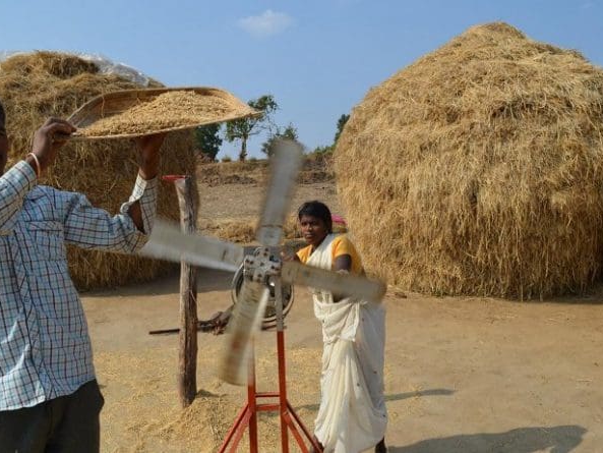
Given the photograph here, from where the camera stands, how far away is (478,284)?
7.43m

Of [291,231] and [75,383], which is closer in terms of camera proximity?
[75,383]

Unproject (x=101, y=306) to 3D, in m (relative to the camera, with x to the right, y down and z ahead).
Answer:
(-2.59, 1.04, 7.70)

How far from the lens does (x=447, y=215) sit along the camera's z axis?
7.13m

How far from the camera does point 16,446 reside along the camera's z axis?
1774 mm

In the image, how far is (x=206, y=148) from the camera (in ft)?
108

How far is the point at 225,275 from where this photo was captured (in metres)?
9.31

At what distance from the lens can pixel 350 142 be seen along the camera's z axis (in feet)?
29.4

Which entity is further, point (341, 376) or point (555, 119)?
point (555, 119)

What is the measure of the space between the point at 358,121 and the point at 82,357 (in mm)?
7554

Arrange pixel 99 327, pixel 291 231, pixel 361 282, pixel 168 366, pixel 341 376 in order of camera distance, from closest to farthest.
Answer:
pixel 361 282 → pixel 341 376 → pixel 168 366 → pixel 99 327 → pixel 291 231

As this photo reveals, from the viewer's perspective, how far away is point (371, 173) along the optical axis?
26.3 ft

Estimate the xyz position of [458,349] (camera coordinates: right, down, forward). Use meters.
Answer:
(1.50, 1.18, 5.69)

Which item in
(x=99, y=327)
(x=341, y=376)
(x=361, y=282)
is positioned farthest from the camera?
(x=99, y=327)

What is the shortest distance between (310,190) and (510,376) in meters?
14.4

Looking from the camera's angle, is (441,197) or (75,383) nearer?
(75,383)

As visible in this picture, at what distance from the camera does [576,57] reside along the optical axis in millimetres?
8305

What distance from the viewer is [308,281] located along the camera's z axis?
2.24 metres

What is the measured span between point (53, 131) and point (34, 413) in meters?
0.84

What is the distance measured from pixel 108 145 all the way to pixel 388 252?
13.2 feet

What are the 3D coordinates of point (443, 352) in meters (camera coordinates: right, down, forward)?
(1.34, 1.19, 5.62)

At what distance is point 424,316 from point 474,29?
5.06m

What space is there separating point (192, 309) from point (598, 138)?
211 inches
